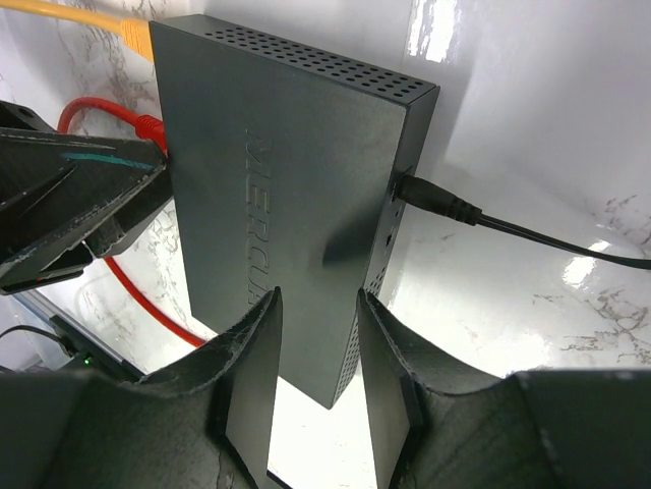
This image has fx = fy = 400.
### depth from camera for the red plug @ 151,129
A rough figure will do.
7 inches

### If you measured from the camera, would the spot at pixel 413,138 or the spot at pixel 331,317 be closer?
the spot at pixel 413,138

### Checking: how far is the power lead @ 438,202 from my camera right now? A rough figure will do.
5 inches

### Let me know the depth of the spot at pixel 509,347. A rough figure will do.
6 inches

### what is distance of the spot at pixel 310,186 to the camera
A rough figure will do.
5 inches

